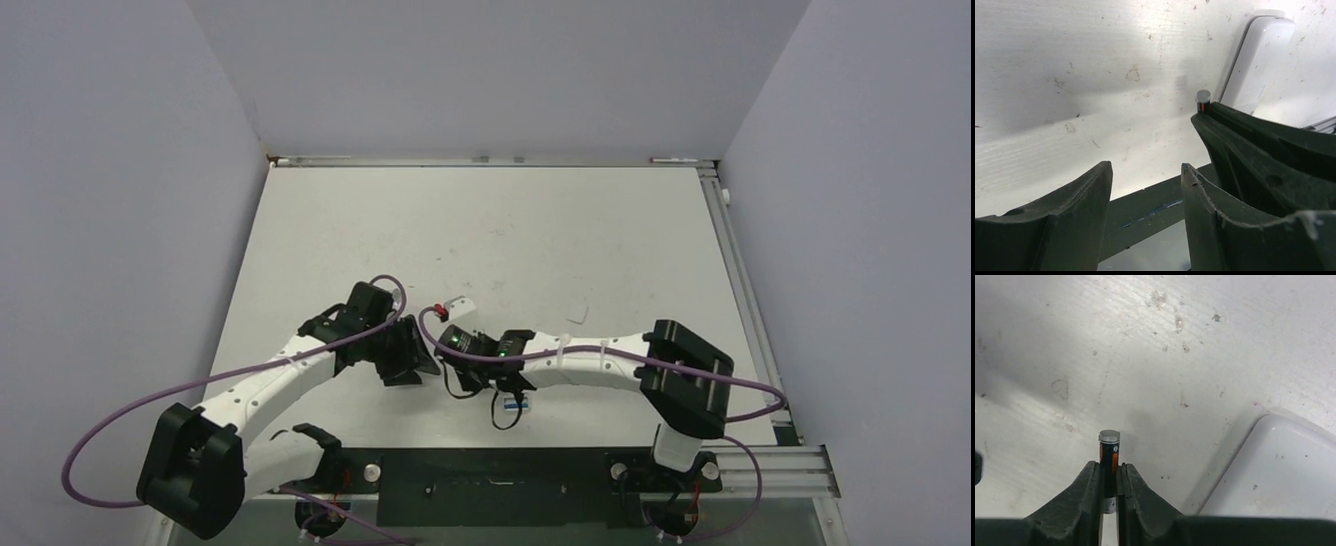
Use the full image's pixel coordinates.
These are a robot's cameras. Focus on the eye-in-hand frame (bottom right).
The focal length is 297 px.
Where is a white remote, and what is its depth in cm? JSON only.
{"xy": [1278, 467], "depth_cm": 15.8}
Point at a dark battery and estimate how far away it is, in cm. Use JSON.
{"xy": [1109, 447], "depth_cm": 13.8}
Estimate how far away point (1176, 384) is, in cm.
17.0
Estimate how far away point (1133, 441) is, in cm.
18.0
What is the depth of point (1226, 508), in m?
0.168
